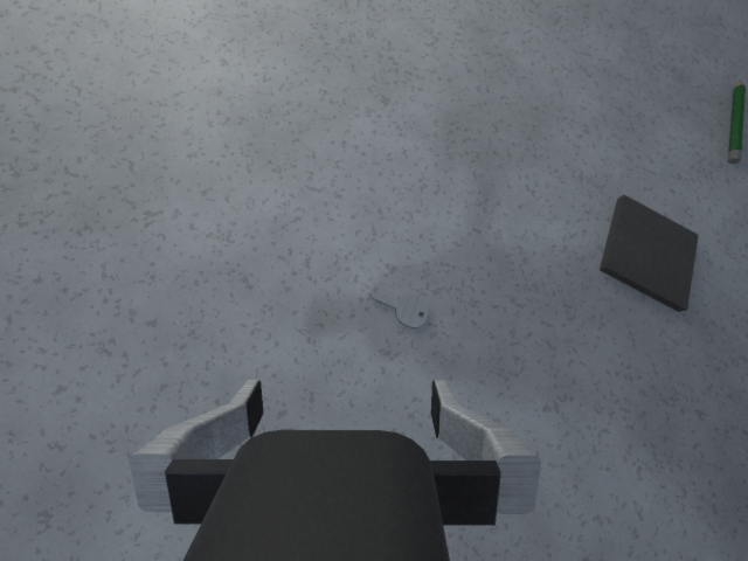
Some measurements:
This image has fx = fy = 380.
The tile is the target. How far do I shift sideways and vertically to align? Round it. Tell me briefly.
Roughly 0.25 m to the right and 0.03 m up.
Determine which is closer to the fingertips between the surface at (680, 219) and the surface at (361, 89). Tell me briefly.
It's the surface at (361, 89) that's closer.
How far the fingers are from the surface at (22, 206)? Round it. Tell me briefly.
About 0.25 m.
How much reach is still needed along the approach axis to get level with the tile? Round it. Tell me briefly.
About 0.18 m.
